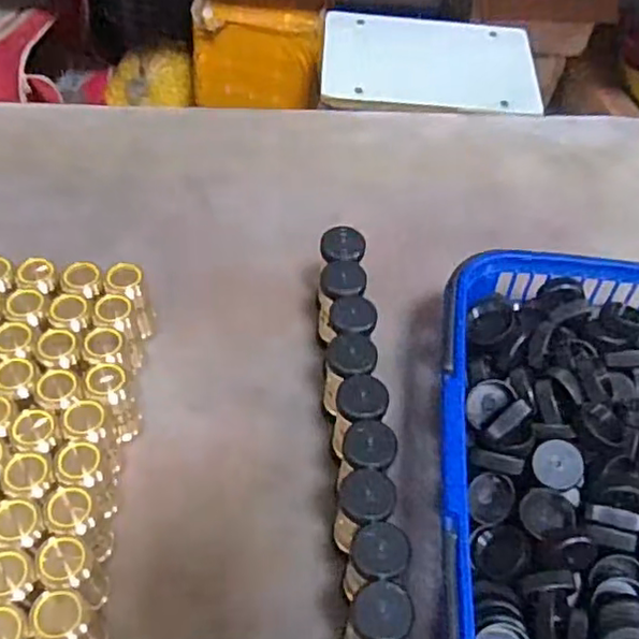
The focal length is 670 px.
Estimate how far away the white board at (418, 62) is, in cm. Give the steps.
Edges: (321, 58), (536, 71)
Physical size ≈ 33.8 cm
Apparent size = √((536 - 321)² + (71 - 58)²) = 215 px
Depth = focal length · physical size / apparent size = 670 · 33.8 / 215 = 105.3 cm
